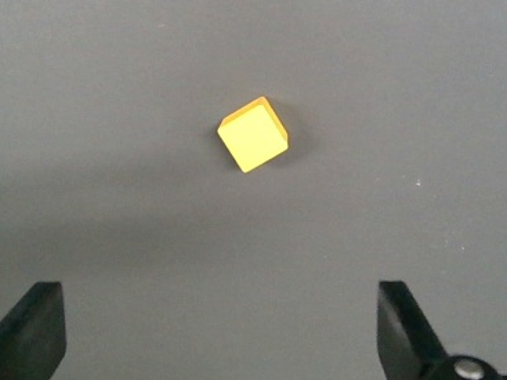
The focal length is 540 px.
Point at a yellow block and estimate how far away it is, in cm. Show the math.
Location: (253, 134)
Endpoints: (239, 109), (269, 161)
Apparent size = √((269 - 239)² + (161 - 109)²) = 60 px
Real size ≈ 5.7 cm
Depth = focal length · real size / apparent size = 540 · 5.7 / 60 = 51.3 cm
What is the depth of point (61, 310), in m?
0.155
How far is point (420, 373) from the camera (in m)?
0.112
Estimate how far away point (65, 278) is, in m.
0.604
